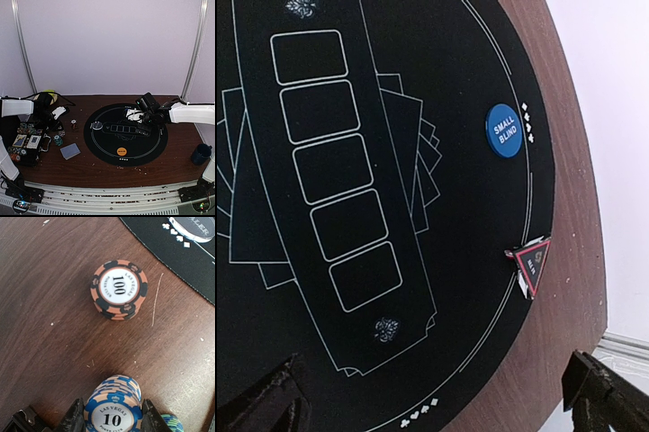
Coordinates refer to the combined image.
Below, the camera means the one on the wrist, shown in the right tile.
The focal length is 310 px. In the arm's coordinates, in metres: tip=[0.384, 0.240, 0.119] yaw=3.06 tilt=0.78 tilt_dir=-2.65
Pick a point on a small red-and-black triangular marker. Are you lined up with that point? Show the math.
Small red-and-black triangular marker: pixel (532, 265)
Spot straight below the gripper: (330, 302)
Error right in the picture ≈ 0.194 m
Error up in the picture ≈ -0.001 m
Picture right, in the arm's axes = (cos(yaw), sin(yaw)) = (cos(3.06), sin(3.06)) = (-0.997, 0.082)
Picture up, in the arm's axes = (-sin(yaw), cos(yaw)) = (-0.082, -0.997)
Move = error right × picture right + error up × picture up = 0.194 × (-0.997, 0.082) + (-0.001) × (-0.082, -0.997) = (-0.193, 0.017) m
Target = tip + move = (0.384, 0.240) + (-0.193, 0.017) = (0.191, 0.257) m
Length of the move = √((-0.193)² + 0.017²) = 0.194 m
Lined up (within 0.02 m)? 0.194 ≥ 0.02, so no
